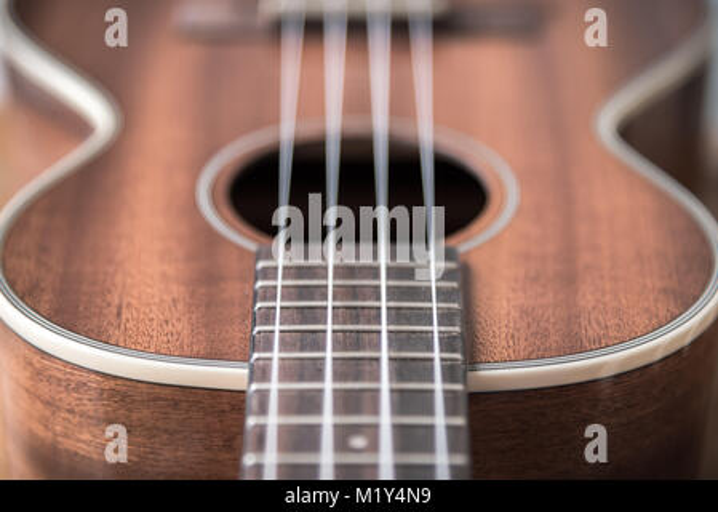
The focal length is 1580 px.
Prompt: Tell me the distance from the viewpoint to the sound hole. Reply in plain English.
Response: 16.5 inches.

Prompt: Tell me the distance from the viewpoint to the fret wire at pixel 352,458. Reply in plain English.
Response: 11.7 inches.

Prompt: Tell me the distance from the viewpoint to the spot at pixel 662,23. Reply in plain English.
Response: 18.2 inches.

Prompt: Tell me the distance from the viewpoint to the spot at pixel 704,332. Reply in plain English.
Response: 13.2 inches.

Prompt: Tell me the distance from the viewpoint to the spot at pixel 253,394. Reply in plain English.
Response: 12.2 inches.

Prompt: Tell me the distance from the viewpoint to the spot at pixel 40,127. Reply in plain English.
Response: 17.6 inches.

